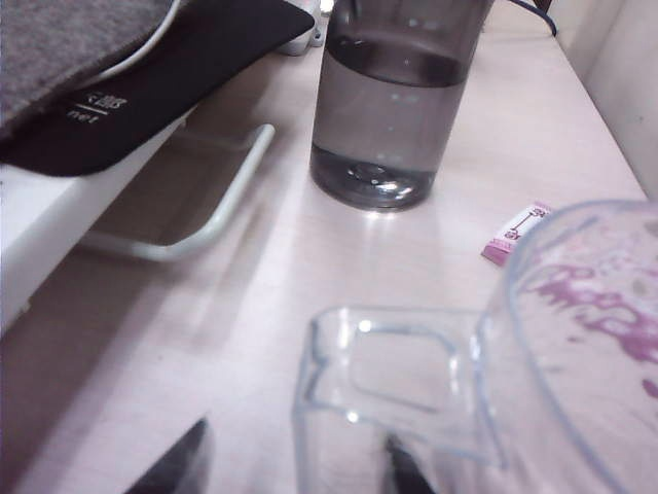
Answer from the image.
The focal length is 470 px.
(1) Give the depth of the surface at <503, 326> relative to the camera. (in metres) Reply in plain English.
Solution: The distance from the camera to the surface at <503, 326> is 0.19 metres.
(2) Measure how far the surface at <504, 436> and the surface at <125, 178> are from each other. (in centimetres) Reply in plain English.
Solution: Taking depth into account, the surface at <504, 436> and the surface at <125, 178> are 15 centimetres apart.
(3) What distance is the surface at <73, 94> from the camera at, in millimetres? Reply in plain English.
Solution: The estimated depth of the surface at <73, 94> from the camera is 162 millimetres.
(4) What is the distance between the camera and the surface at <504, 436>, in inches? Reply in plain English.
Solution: From the lens, the surface at <504, 436> is about 6 inches away.
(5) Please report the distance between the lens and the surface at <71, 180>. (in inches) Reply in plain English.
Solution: The surface at <71, 180> lies at roughly 5 inches from the camera.
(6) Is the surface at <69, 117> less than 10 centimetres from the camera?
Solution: no
